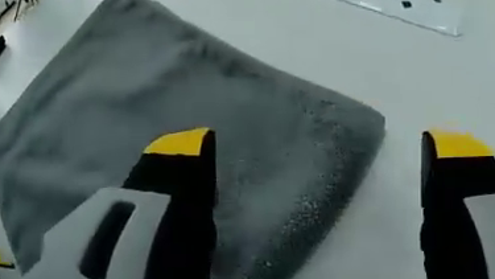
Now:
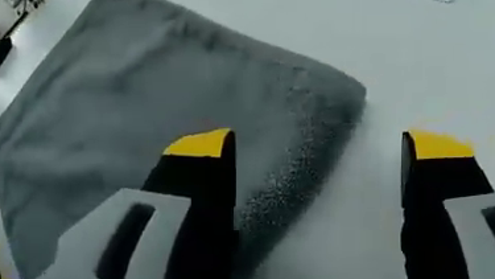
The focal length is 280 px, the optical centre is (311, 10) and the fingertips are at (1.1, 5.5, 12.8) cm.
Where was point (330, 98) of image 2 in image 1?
[356, 130]
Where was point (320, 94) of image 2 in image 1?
[347, 127]
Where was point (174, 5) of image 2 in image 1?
[187, 24]
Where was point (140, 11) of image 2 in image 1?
[149, 26]
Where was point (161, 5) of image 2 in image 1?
[172, 22]
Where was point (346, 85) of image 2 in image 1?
[370, 118]
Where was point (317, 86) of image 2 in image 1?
[344, 119]
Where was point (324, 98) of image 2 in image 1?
[350, 130]
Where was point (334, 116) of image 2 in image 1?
[359, 145]
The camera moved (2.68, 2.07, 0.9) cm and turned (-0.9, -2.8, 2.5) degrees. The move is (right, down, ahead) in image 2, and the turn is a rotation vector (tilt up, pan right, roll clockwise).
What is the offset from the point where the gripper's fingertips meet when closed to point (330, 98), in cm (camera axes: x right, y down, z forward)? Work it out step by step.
Same point in image 1: (356, 130)
Lens distortion: small
Corrected for the turn = (356, 130) rotated by (0.9, 2.8, -2.5) degrees = (375, 124)
Parallax in x = 375 - 330 = 45 px
Pixels from centre = 375 - 311 = 64 px
Depth = (focal length * move right - pixels from centre * move ahead) / parallax = (280 * 2.68 - 64 * 0.9) / 45 = (750.4 - 57.6) / 45 = 692.8 / 45 = 15.4 cm
Right of the camera ≈ 1.1 cm
Down from the camera ≈ 5.0 cm
Offset = (right, down, depth) - fingertips = (1.1, 5.0, 15.4) - (1.1, 5.5, 12.8) = (0.0, -0.5, 2.6) cm
If I closed now, would that point be between the fingertips? no
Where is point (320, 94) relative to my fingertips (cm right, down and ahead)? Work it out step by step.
Same point in image 1: (347, 127)
Lens distortion: small
Corrected for the turn = (347, 127) rotated by (0.9, 2.8, -2.5) degrees = (366, 121)
Parallax in x = 366 - 320 = 46 px
Pixels from centre = 366 - 311 = 55 px
Depth = (focal length * move right - pixels from centre * move ahead) / parallax = (280 * 2.68 - 55 * 0.9) / 46 = (750.4 - 49.5) / 46 = 700.9 / 46 = 15.2 cm
Right of the camera = (x - centre x) * depth / focal length = (320 - 311) * 15.2 / 280 = 0.5 cm
Down from the camera = (y - centre y) * depth / focal length = (94 - 10) * 15.2 / 280 = 4.6 cm
Offset = (right, down, depth) - fingertips = (0.5, 4.6, 15.2) - (1.1, 5.5, 12.8) = (-0.6, -0.9, 2.4) cm
If I closed now, would that point be between the fingertips? no
